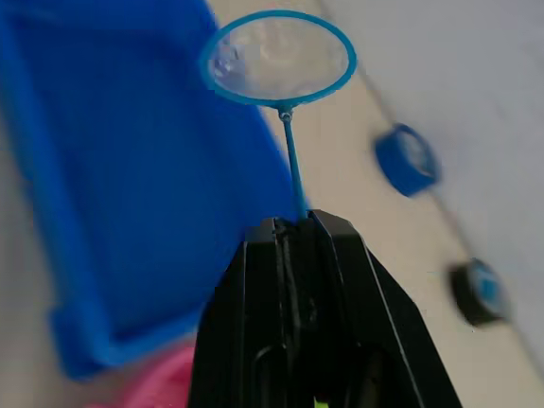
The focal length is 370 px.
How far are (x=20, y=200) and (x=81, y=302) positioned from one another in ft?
0.30

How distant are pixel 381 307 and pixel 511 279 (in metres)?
0.64

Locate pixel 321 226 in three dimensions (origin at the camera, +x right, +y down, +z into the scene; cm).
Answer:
(1.0, 0.5, 7.9)

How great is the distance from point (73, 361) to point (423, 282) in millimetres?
409

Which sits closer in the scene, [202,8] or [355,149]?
[202,8]

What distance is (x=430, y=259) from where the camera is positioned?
0.51m

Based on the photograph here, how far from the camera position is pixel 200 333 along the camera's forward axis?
6.1 centimetres

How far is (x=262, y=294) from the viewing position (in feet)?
0.20

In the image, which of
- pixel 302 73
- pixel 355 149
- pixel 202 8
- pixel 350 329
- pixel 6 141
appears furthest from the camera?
pixel 355 149

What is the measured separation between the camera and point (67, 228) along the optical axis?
199mm

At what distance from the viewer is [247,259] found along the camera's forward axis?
6.9cm

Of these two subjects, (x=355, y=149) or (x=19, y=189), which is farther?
(x=355, y=149)

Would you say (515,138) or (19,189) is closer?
(19,189)

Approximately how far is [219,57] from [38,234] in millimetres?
156

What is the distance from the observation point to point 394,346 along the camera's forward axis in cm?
5.7

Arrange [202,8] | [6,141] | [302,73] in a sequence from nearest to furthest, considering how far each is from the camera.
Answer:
[302,73], [6,141], [202,8]

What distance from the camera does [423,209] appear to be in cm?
54.9

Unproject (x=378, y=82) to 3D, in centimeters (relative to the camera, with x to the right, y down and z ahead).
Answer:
(19.0, -21.6, 65.0)

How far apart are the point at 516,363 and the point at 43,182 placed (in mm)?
599

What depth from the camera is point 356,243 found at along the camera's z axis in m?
0.07

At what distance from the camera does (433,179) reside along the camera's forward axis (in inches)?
20.87

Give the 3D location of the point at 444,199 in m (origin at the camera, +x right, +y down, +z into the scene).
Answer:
(0.275, -0.008, 0.587)
